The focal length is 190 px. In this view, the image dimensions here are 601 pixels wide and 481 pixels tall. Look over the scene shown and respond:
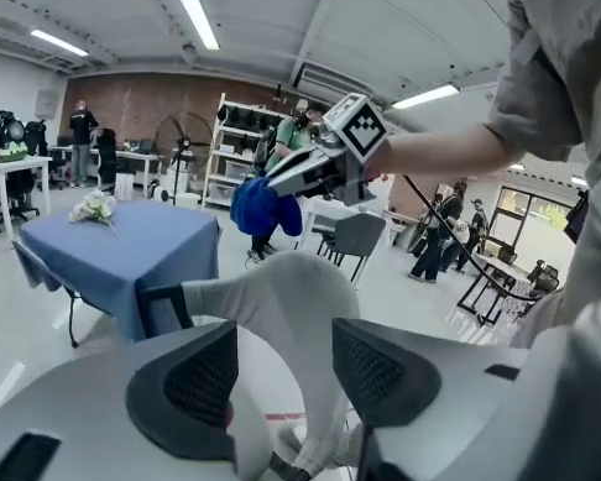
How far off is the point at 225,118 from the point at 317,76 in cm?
168.8

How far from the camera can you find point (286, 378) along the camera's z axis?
2.958 feet

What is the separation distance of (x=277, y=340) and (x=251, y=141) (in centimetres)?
325.7

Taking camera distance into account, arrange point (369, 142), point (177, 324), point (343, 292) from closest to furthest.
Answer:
point (369, 142)
point (343, 292)
point (177, 324)

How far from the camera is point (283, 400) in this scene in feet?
2.570

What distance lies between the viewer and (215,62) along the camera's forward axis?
239.6 cm

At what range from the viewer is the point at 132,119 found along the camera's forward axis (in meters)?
2.516

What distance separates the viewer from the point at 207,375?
0.064m

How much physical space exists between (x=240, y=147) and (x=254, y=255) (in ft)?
7.064

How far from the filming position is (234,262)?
6.035 feet

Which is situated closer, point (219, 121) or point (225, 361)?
point (225, 361)

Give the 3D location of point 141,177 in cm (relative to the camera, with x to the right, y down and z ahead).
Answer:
(-310.8, -122.3, 282.3)

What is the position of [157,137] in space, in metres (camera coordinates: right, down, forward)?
(-2.818, -2.039, 2.803)

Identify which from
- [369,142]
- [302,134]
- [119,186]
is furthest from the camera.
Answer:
[302,134]

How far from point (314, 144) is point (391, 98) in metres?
3.794

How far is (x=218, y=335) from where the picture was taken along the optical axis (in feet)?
0.240

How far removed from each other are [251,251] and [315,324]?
5.689 feet

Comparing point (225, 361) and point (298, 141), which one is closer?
point (225, 361)

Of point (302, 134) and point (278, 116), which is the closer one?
point (302, 134)

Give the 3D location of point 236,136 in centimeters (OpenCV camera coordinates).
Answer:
(-112.3, -186.8, 295.1)

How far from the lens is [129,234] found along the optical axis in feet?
1.629

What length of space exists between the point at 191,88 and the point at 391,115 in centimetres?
416.9

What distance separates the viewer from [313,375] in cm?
35.5
